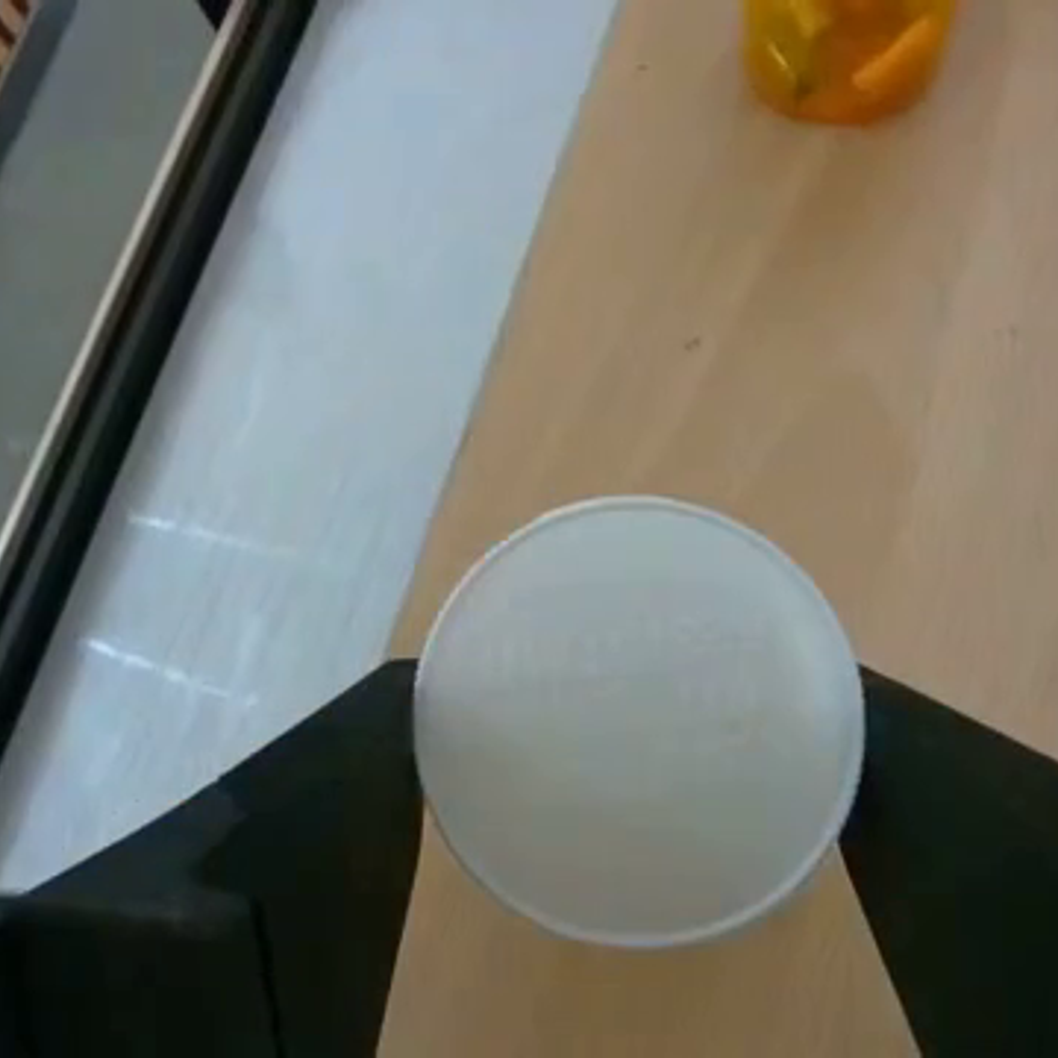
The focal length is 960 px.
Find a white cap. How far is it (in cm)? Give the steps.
Location: (639, 695)
Edge pixels: (639, 498), (639, 944)
Size in the image = 944 - 498 = 446 px
True size ~ 4.3 cm
Distance from the camera = focal length * true size / size in the image = 960 * 4.3 / 446 = 9.3 cm
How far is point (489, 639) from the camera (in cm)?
9.7
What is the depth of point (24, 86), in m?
1.548
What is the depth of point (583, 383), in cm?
17.7
